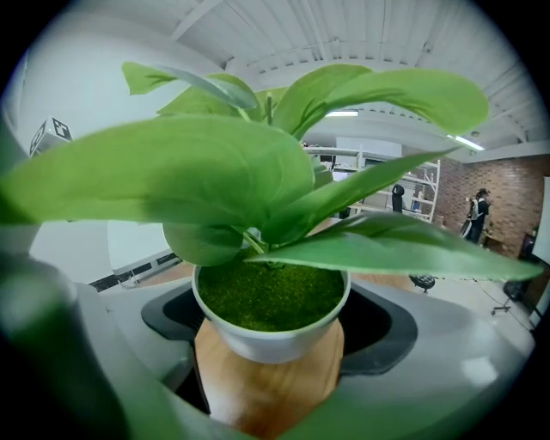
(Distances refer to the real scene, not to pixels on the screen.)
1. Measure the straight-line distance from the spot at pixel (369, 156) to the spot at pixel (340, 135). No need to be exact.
1.2 meters
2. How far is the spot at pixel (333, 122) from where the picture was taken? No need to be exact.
2.8 meters
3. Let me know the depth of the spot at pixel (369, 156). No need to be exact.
2.5 meters
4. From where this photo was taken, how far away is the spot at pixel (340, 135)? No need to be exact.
3.1 meters
